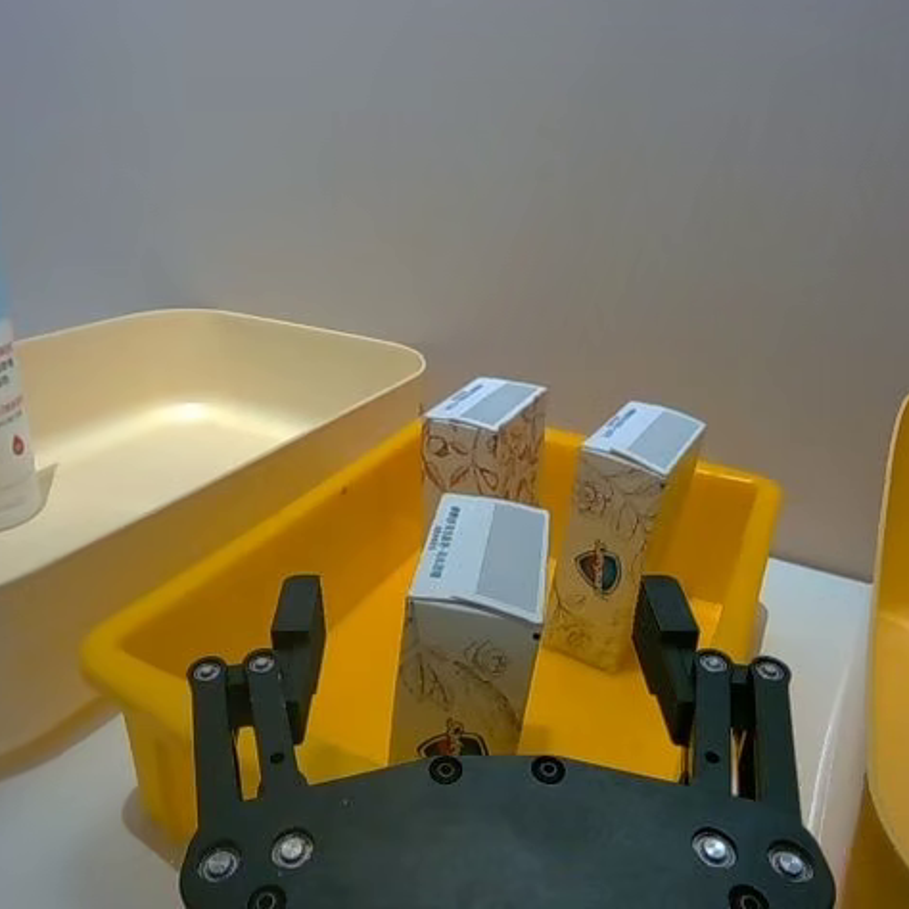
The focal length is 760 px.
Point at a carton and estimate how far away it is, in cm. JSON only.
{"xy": [637, 463], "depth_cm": 27.9}
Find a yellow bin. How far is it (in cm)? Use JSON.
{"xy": [351, 534], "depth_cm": 34.0}
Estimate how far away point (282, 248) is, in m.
0.524
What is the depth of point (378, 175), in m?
0.466
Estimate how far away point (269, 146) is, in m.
0.500
